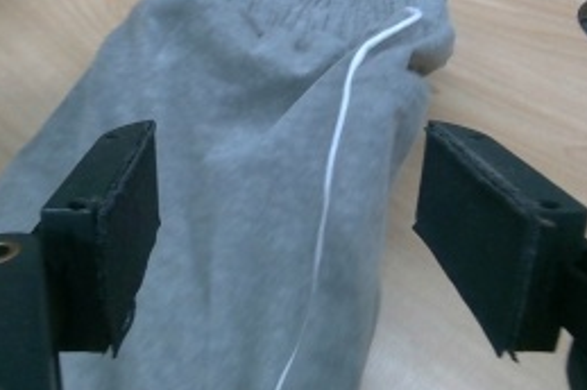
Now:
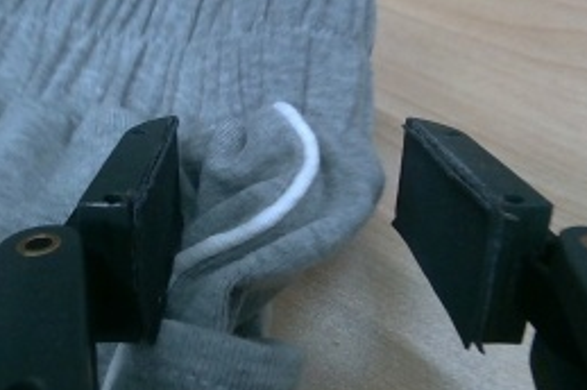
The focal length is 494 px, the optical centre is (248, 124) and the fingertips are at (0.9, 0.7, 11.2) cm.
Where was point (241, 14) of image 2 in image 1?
out of view
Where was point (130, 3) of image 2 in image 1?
out of view
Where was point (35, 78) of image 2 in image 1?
[277, 20]
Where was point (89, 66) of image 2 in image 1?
[301, 19]
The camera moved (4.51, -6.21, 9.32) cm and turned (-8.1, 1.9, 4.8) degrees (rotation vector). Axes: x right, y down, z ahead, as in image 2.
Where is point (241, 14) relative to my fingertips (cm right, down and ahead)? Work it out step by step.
In image 1: out of view, so can't triangulate
Estimated depth ~ 9.6 cm
Right of the camera = (x - centre x) * depth / focal length = (241 - 248) * 9.6 / 494 = -0.1 cm
Down from the camera = (y - centre y) * depth / focal length = (14 - 124) * 9.6 / 494 = -2.1 cm
From the fingertips = (right, down, depth) - fingertips = (-0.1, -2.1, 9.6) - (0.9, 0.7, 11.2) = (-1.0, -2.8, -1.6) cm
If I closed now, would that point be between the fingertips? no
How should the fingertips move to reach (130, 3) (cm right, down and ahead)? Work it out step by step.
In image 1: out of view, so can't triangulate
Estimated depth ~ 11.0 cm
Right of the camera = (x - centre x) * depth / focal length = (130 - 248) * 11.0 / 494 = -2.6 cm
Down from the camera = (y - centre y) * depth / focal length = (3 - 124) * 11.0 / 494 = -2.7 cm
From the fingertips = (right, down, depth) - fingertips = (-2.6, -2.7, 11.0) - (0.9, 0.7, 11.2) = (-3.5, -3.4, -0.2) cm
If I closed now, would that point be between the fingertips? no
